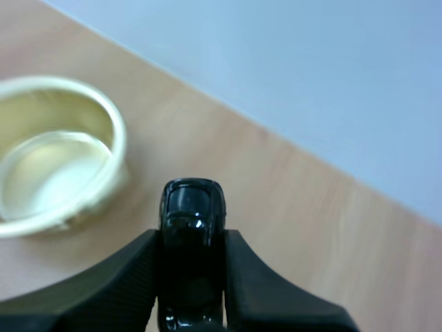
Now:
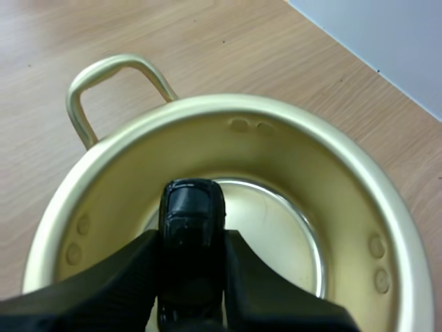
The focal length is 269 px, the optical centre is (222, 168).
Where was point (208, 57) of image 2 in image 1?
[27, 67]
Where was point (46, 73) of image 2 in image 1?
out of view
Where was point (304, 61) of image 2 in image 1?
[99, 59]
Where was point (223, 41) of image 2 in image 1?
[38, 55]
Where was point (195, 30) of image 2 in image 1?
[13, 50]
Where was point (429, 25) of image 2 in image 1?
[148, 27]
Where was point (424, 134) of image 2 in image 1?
[173, 86]
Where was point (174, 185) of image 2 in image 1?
on the gripper
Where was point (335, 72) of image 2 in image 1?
[119, 62]
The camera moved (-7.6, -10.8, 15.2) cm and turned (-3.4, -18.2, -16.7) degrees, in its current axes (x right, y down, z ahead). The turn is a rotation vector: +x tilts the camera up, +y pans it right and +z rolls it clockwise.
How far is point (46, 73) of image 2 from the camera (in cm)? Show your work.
Same point in image 1: out of view, so can't triangulate
Depth by eye ≈ 25.6 cm
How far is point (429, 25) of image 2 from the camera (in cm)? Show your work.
Same point in image 1: (148, 27)
Lens distortion: small
Without the rotation = (148, 27) rotated by (3.4, 18.2, 16.7) degrees = (280, 5)
Disparity in x = 280 - 429 = -149 px
Pixels from centre = 280 - 222 = 58 px
Depth = (focal length · move right - pixels from centre · move ahead) / disparity = (269 · (-7.6) - 58 · 15.2) / (-149) = (-2044.4 - 881.6) / (-149) = -2926 / (-149) = 19.6 cm
